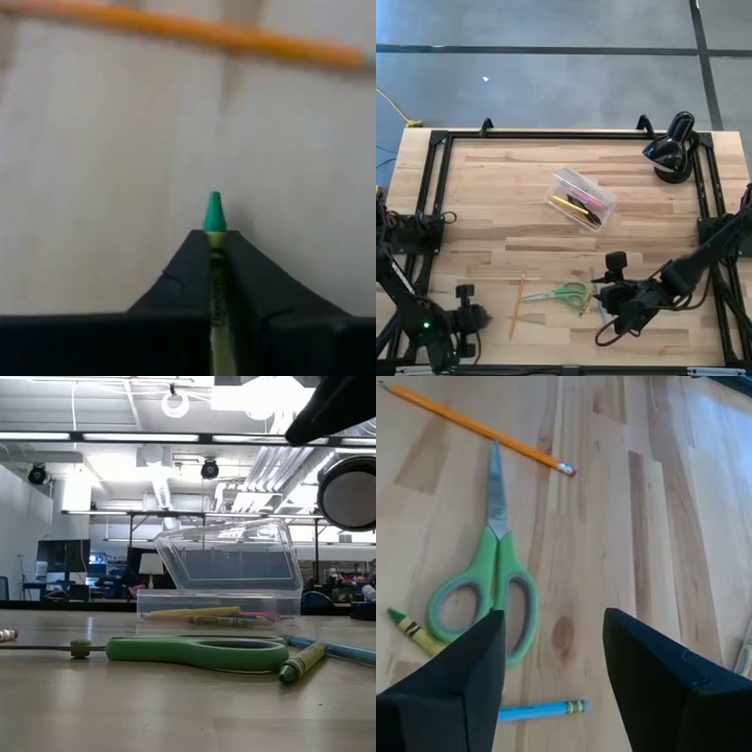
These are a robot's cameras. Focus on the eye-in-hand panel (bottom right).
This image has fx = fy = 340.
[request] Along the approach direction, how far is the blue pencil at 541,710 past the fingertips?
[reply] 7.7 centimeters
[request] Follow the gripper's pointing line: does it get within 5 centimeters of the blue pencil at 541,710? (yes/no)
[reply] No
